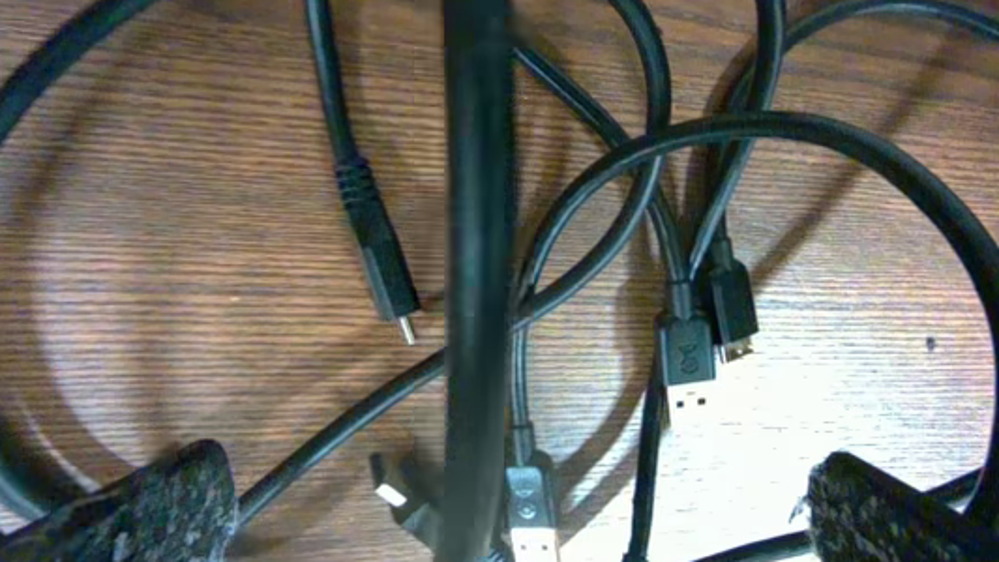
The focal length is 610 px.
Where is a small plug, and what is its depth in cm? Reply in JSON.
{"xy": [381, 255], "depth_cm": 14.9}
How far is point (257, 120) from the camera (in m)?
0.142
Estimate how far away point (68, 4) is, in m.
0.129
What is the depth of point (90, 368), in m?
0.141
